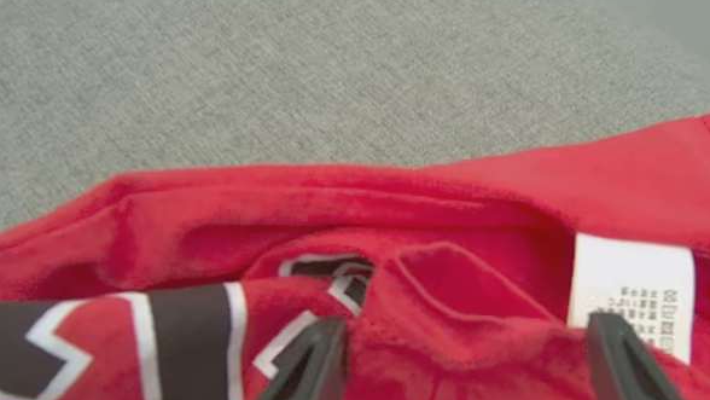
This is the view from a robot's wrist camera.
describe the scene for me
A rumpled piece of red fabric with black and white markings lies across the lower part of the view, with a printed tag showing on the right. Behind it is a plain grey textured surface. Two dark gripper fingertips are visible at the bottom edge.

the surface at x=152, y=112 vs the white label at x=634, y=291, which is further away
The surface at x=152, y=112.

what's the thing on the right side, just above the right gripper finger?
It's a white tag with small dark printing on it.

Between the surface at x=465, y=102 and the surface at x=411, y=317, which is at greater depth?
The surface at x=465, y=102.

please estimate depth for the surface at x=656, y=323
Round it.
Approximately 11 centimetres.

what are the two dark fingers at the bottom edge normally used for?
gripping and picking things up

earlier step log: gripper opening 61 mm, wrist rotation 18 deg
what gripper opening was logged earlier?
61 mm

